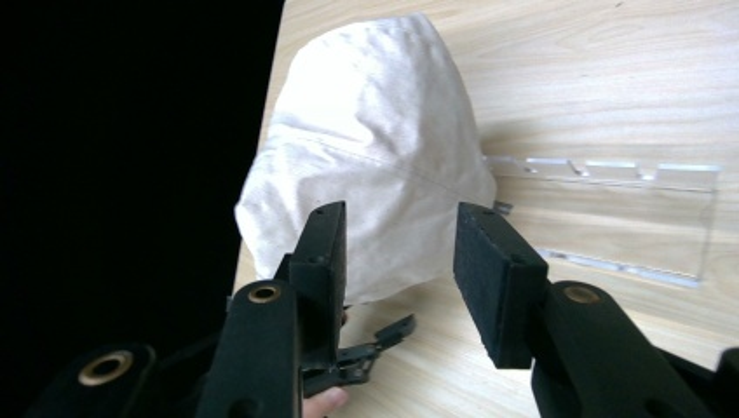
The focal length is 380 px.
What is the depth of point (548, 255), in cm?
31.8
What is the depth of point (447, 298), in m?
0.378
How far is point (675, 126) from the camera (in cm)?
27.0
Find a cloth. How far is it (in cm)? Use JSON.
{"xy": [375, 157], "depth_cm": 23.9}
